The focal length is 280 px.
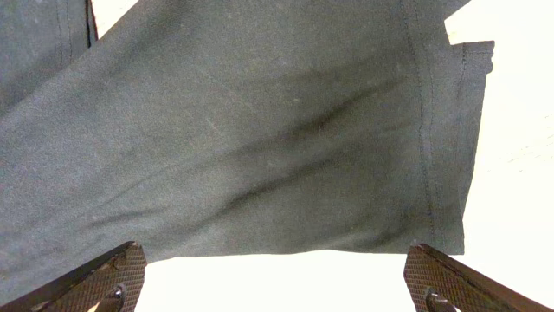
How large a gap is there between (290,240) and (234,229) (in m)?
0.046

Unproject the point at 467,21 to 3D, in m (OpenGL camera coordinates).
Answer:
(0.110, 0.077, -0.159)

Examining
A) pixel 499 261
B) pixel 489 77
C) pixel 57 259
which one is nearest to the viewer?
pixel 489 77

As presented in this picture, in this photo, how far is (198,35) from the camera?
0.189 metres

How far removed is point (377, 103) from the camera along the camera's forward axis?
0.180m

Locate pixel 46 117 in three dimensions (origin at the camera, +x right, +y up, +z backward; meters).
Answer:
(-0.180, 0.030, -0.220)

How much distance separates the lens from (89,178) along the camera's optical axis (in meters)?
0.228

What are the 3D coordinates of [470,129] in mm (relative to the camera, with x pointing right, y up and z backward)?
(123, 16, -175)

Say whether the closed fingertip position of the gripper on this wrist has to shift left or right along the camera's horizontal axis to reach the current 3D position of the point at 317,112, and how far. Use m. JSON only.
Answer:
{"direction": "right", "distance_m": 0.029}

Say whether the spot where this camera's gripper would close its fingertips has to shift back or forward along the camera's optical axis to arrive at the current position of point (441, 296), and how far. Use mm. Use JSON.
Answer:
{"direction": "back", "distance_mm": 17}

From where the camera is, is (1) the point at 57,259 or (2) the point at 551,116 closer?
(2) the point at 551,116

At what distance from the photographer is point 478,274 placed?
6.9 cm

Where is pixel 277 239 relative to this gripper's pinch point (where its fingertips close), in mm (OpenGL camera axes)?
(3, -32, -126)

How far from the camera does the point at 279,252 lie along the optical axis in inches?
8.82

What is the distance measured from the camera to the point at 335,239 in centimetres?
21.2

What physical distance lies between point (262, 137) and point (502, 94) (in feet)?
0.494

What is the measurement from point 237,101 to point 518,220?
20.5 cm

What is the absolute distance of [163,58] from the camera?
19.7 centimetres

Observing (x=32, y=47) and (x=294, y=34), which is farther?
(x=32, y=47)

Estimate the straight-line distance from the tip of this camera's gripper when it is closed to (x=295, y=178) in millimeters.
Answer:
112

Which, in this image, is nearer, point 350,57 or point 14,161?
point 350,57

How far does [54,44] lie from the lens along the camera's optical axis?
0.209 metres

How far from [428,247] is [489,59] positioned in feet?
0.454

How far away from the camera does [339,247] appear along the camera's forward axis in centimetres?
21.3

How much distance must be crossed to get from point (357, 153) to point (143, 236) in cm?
19.3

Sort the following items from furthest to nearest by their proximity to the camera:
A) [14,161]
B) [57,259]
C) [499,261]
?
1. [57,259]
2. [14,161]
3. [499,261]

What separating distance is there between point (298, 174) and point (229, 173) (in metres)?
0.052
